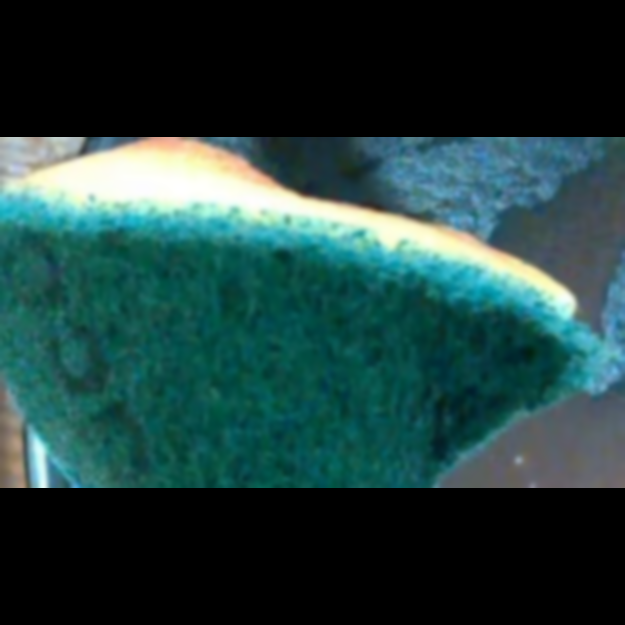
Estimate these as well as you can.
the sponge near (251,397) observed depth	0.067 m
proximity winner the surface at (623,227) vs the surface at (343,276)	the surface at (343,276)
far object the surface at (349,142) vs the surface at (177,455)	the surface at (349,142)
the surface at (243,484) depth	0.069 m
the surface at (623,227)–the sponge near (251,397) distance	0.129 m
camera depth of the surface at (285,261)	0.065 m
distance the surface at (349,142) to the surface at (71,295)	0.103 m
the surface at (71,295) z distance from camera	0.067 m
